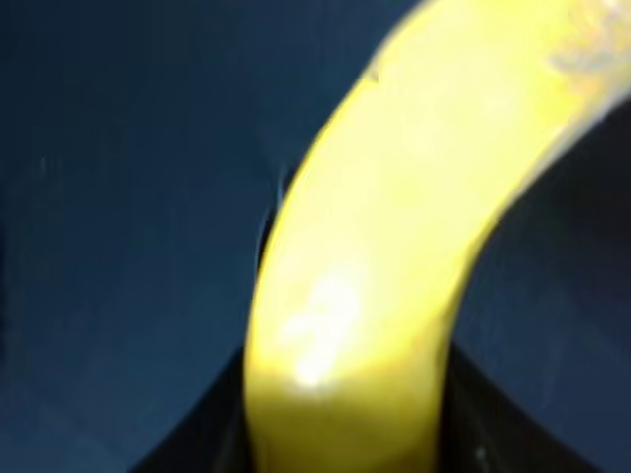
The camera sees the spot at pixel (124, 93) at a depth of 33.9 centimetres.
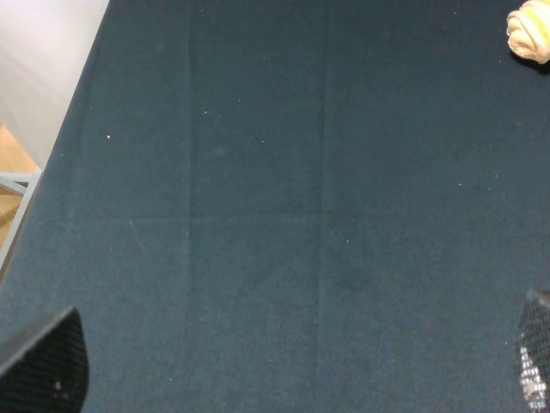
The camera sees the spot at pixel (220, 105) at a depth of 46.2 centimetres.
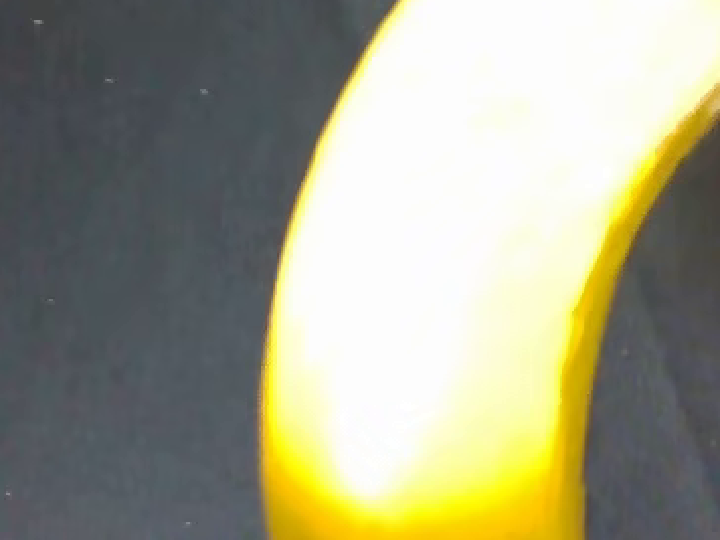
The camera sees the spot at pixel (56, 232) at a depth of 35.0 centimetres.
